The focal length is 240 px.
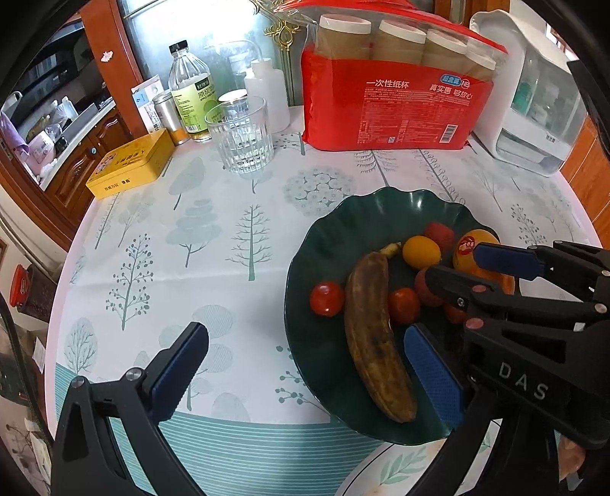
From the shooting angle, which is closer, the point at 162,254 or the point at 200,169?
the point at 162,254

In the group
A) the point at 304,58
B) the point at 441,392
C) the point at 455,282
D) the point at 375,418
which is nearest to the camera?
the point at 441,392

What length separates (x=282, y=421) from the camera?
0.517 feet

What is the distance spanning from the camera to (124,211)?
0.970 ft

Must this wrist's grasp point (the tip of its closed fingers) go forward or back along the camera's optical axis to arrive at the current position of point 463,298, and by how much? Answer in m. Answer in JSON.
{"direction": "back", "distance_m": 0.036}

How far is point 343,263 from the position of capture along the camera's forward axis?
212 mm

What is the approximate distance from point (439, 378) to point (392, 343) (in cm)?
8.0

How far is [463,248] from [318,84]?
229 millimetres

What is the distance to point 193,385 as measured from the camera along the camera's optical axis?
0.17m

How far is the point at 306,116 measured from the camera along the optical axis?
0.27 meters

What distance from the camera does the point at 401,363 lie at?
0.14m

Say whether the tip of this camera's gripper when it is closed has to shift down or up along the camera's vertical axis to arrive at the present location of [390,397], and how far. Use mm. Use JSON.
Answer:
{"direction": "down", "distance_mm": 61}

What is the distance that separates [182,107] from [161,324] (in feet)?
1.10

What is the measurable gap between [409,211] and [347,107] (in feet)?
0.47

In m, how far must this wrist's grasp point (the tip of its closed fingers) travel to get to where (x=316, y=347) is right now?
0.05

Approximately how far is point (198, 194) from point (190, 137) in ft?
0.55

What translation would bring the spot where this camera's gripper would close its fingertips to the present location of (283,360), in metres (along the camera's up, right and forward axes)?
(-0.051, -0.017, 0.053)

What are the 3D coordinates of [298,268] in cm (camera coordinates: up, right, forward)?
(-0.8, -0.4, 19.6)

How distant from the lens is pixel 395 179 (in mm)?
277

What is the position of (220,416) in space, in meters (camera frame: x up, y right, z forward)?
(-0.136, -0.072, 0.160)

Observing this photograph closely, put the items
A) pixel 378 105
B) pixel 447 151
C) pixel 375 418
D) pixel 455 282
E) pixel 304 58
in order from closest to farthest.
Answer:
pixel 455 282
pixel 375 418
pixel 304 58
pixel 378 105
pixel 447 151

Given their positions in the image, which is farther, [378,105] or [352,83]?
[378,105]

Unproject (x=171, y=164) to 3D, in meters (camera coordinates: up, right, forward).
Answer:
(0.165, -0.231, 0.341)

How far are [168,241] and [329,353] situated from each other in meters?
0.23

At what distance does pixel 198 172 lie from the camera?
316 mm

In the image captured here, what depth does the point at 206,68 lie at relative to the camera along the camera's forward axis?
0.880ft

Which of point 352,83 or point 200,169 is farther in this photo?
point 200,169
